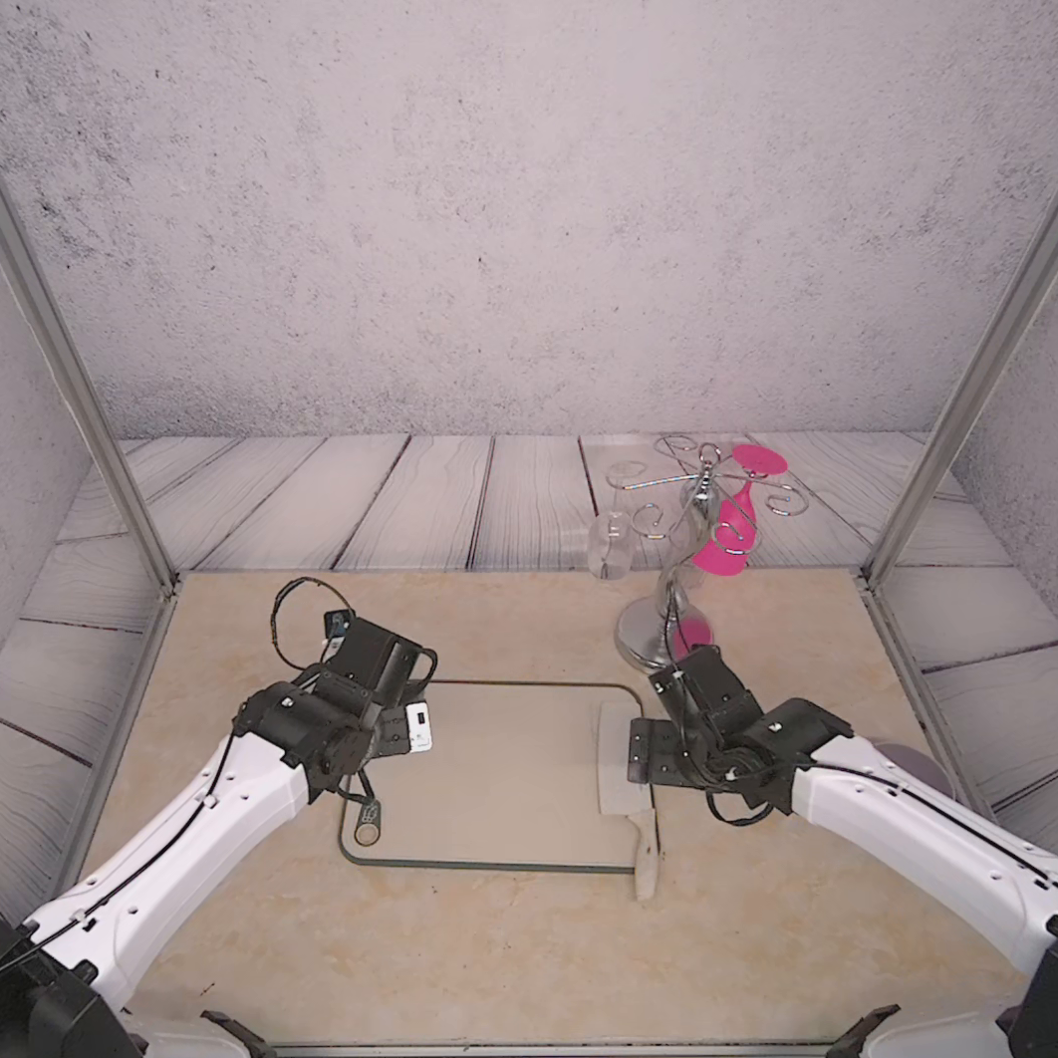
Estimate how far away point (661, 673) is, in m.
0.668
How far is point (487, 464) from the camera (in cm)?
111.6
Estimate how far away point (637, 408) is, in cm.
104.9
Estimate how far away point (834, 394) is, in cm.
103.2
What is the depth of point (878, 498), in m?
1.170
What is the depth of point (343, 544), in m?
1.234
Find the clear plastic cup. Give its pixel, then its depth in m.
(609, 543), 1.087 m
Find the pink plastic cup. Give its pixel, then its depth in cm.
(737, 524), 102.6 cm
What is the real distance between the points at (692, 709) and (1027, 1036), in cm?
30.4
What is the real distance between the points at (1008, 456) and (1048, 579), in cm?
17.4
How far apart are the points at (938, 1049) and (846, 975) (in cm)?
29.5
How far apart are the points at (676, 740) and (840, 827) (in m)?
0.223
